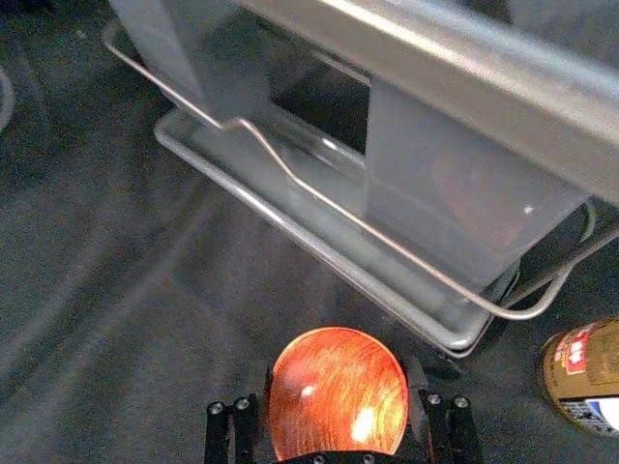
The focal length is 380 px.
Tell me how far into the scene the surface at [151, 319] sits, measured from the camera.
Its depth is about 21.9cm.
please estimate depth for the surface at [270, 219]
I'd estimate 22.3cm.
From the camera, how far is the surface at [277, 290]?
That's 21.9cm.
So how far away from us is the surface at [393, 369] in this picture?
15.0cm, roughly.
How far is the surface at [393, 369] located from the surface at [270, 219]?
Roughly 11.1cm.
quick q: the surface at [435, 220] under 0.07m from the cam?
no
